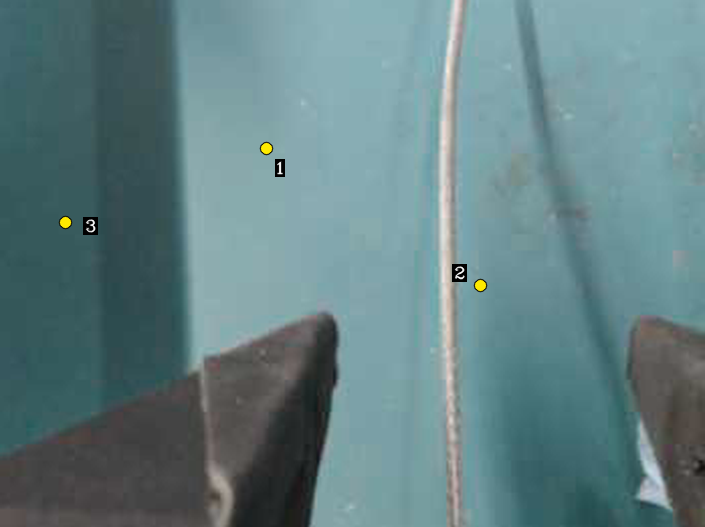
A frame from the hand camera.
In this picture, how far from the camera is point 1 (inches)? The estimated depth of point 1 from the camera is 8.4 inches.
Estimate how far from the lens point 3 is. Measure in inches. The z-distance from the camera to point 3 is 8.4 inches.
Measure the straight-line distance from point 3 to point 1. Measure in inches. In the real scene, point 3 and point 1 are separated by 1.4 inches, point to point.
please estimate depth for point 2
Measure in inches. The z-distance from the camera to point 2 is 8.1 inches.
